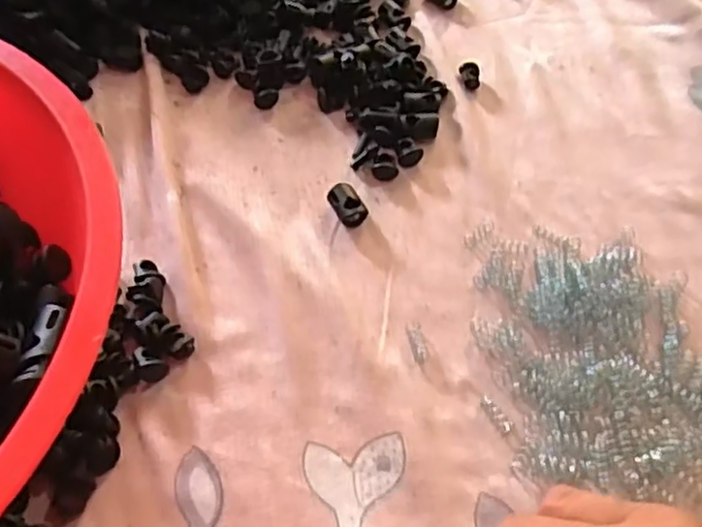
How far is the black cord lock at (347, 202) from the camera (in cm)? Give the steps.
Opposite edges: (334, 185), (360, 224)
Physical size ~ 2.2 cm
Size in pixels = sqrt((360 - 334)**2 + (224 - 185)**2) = 47 px
Focal length ~ 680 px
Distance = focal length * physical size / size in pixels = 680 * 2.2 / 47 = 31.8 cm
